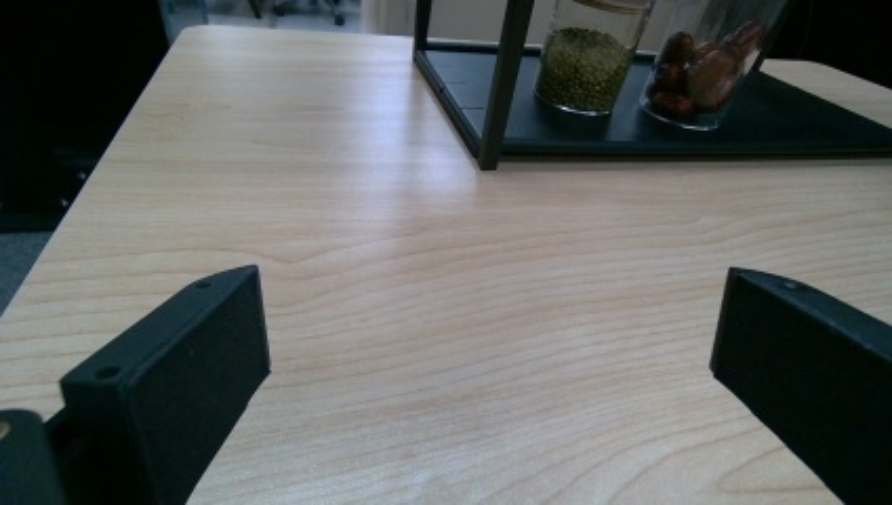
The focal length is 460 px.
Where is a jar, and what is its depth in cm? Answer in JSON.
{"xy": [592, 36], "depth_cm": 30.6}
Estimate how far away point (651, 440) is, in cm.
14.4
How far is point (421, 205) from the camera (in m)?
0.233
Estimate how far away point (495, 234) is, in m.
0.221
